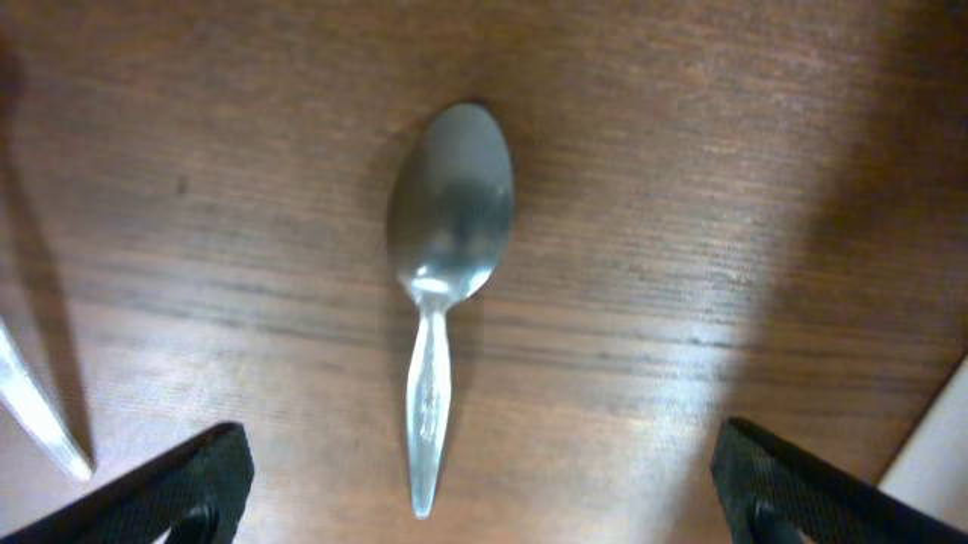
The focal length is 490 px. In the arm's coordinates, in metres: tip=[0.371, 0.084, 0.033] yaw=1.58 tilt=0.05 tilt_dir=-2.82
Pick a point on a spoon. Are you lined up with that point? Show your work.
Spoon: at (451, 201)
Going straight down, the gripper lands at: (484, 333)
Error right in the picture ~ -0.008 m
Error up in the picture ~ 0.041 m
Picture right, in the arm's axes = (cos(yaw), sin(yaw)) = (cos(1.58), sin(1.58)) = (-0.009, 1.000)
Picture up, in the arm's axes = (-sin(yaw), cos(yaw)) = (-1.000, -0.009)
Move = error right * picture right + error up * picture up = -0.008 * (-0.009, 1.000) + 0.041 * (-1.000, -0.009) = (-0.041, -0.008) m
New position = tip + move = (0.371, 0.084) + (-0.041, -0.008) = (0.330, 0.076) m
Distance to move = sqrt((-0.041)**2 + (-0.008)**2) = 0.042 m
Lined up (within 0.02 m)? 0.042 >= 0.02, so no
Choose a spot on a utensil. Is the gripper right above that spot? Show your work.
Utensil: at (24, 399)
Going straight down, the gripper lands at: (484, 333)
Error right in the picture ~ -0.135 m
Error up in the picture ~ -0.025 m
Picture right, in the arm's axes = (cos(yaw), sin(yaw)) = (cos(1.58), sin(1.58)) = (-0.009, 1.000)
Picture up, in the arm's axes = (-sin(yaw), cos(yaw)) = (-1.000, -0.009)
Move = error right * picture right + error up * picture up = -0.135 * (-0.009, 1.000) + (-0.025) * (-1.000, -0.009) = (0.026, -0.135) m
New position = tip + move = (0.371, 0.084) + (0.026, -0.135) = (0.397, -0.051) m
Distance to move = sqrt(0.026**2 + (-0.135)**2) = 0.137 m
Lined up (within 0.02 m)? 0.137 >= 0.02, so no
